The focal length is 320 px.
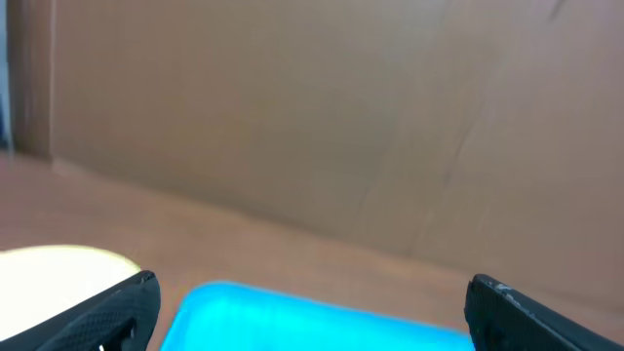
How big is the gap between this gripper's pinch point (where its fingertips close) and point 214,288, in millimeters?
339

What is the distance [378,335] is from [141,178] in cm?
53.2

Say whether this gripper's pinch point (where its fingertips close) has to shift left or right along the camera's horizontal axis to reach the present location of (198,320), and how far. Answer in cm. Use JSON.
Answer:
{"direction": "left", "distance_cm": 12.9}

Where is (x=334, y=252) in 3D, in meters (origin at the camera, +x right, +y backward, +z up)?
(0.041, -0.612, -0.146)

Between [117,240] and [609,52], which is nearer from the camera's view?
[117,240]

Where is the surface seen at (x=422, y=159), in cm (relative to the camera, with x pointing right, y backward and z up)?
(20.9, -60.8, 3.3)

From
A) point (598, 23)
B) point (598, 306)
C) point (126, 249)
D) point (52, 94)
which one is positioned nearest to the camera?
point (126, 249)

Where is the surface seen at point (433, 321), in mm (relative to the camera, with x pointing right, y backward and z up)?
(188, -494, -227)

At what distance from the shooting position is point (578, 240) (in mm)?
682

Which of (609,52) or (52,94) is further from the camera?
(52,94)

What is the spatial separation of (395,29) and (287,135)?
259 mm

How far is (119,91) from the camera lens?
590 millimetres

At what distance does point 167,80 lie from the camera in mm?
575

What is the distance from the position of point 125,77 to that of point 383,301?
60.4 centimetres

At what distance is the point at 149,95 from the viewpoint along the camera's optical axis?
58.7 cm

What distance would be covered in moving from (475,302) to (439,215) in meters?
0.603

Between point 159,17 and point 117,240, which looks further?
point 159,17

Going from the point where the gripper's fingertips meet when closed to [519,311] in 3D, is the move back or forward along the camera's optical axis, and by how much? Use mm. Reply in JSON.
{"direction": "back", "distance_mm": 23}

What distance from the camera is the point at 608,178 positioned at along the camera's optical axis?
0.633 metres

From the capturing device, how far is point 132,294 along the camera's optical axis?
8.1cm

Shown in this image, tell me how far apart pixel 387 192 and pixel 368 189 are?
4.0 cm

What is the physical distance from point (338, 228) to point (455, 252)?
0.264 meters

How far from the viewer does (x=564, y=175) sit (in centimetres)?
62.8

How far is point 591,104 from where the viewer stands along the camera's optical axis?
22.79 inches

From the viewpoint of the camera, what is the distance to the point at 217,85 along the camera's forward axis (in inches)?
22.47

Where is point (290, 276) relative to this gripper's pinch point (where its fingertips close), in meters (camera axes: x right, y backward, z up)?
(-0.036, -0.398, -0.122)

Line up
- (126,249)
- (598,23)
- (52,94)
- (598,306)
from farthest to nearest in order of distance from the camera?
1. (598,306)
2. (52,94)
3. (598,23)
4. (126,249)
